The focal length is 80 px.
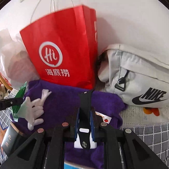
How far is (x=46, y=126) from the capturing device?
0.673ft

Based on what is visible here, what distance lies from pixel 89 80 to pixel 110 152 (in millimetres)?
212

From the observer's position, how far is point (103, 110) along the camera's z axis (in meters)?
0.215

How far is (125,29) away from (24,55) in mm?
431

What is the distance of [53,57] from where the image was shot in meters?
0.207

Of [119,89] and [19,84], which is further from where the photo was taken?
[19,84]

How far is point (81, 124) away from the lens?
0.350 feet

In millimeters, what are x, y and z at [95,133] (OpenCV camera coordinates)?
(10, 46, 64)

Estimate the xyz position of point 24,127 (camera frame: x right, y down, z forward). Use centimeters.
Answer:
(-19.5, 13.4, 17.6)

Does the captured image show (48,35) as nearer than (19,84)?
Yes

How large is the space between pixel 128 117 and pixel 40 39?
345 mm

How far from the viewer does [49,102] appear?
0.268m

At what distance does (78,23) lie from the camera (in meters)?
0.132

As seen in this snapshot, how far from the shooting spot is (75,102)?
0.847 ft

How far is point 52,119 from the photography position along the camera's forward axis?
0.222 meters

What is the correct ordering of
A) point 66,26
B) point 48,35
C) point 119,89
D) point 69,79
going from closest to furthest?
point 66,26 → point 48,35 → point 119,89 → point 69,79

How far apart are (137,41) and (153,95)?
0.193 metres

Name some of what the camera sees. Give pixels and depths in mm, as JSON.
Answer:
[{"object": "black rubber watch strap", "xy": [85, 102], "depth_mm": 122}, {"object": "white glove", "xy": [33, 107], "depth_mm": 221}]
